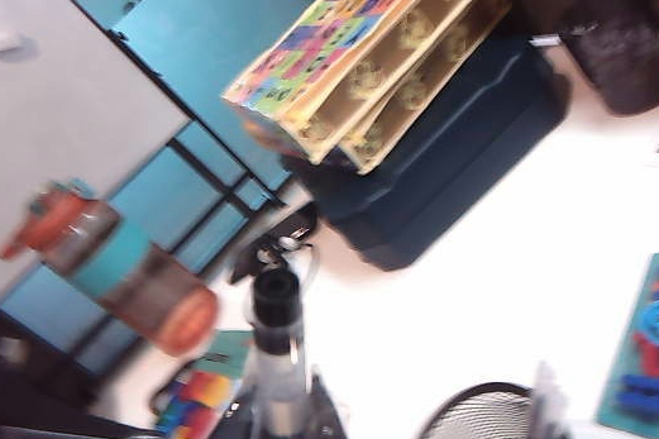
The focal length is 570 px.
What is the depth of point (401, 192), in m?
0.557
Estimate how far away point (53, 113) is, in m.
2.239
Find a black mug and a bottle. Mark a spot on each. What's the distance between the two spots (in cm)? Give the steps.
Black mug: at (610, 29), depth: about 49.2 cm
Bottle: at (79, 234), depth: about 68.9 cm
Difference in the image plane: about 57.6 cm
Depth difference = 68.9 - 49.2 = 19.7 cm
Distance = sqrt(difference in the image plane^2 + depth difference^2) = sqrt(57.6^2 + 19.7^2) = 60.9 cm
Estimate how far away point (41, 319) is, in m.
2.725
